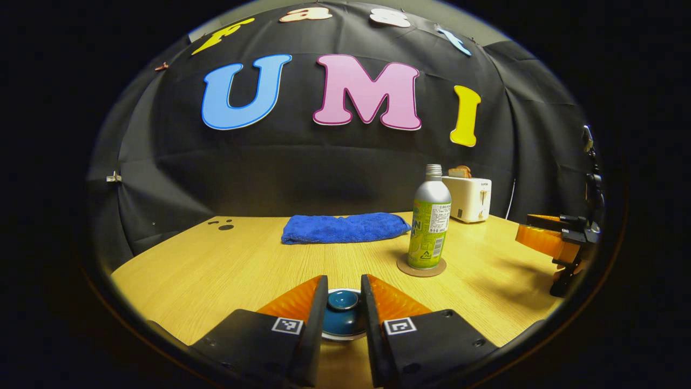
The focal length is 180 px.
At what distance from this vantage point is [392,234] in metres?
0.410

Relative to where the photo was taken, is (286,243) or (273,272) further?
(286,243)

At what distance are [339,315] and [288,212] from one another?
19.94 inches

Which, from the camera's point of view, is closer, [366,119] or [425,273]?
[425,273]

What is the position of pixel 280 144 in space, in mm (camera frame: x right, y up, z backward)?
(-201, 192, -481)

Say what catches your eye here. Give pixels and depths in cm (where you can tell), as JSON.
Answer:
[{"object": "teal teacup lid", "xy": [342, 316], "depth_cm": 10.0}, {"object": "round coaster", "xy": [421, 272], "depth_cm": 24.1}, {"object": "folded blue towel", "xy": [345, 228], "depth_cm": 42.6}, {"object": "table", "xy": [216, 270], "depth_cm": 22.3}, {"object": "water bottle", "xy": [429, 227]}, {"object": "white toaster", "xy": [471, 200], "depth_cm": 43.3}]

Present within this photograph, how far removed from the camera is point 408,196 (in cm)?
58.6

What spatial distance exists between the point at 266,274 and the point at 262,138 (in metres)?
0.443

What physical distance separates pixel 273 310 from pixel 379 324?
63 mm

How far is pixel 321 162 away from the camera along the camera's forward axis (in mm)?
514

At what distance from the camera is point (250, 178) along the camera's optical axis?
510mm

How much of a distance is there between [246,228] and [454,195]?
2.242 feet

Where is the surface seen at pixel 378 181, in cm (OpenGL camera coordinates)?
(10.8, 6.8, -55.3)

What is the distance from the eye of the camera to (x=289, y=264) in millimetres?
286

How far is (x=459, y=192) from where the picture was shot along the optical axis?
47.1 centimetres

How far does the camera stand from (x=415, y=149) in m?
0.521

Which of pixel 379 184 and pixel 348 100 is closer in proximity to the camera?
pixel 348 100

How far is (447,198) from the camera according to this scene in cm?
22.1
